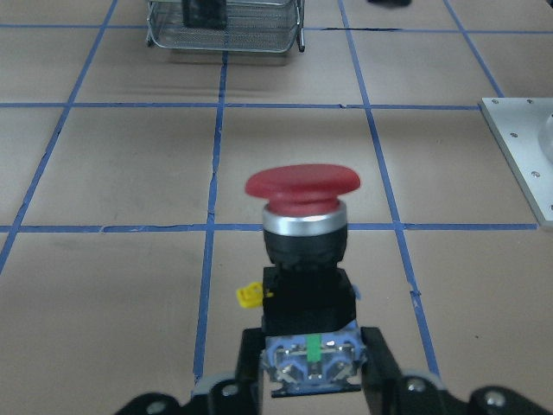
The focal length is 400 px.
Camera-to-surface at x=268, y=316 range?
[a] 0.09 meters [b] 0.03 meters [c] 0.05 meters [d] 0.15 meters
[d]
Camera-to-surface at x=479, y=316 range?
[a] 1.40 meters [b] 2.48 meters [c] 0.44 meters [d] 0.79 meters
[c]
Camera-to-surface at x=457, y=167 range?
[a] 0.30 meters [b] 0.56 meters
[b]
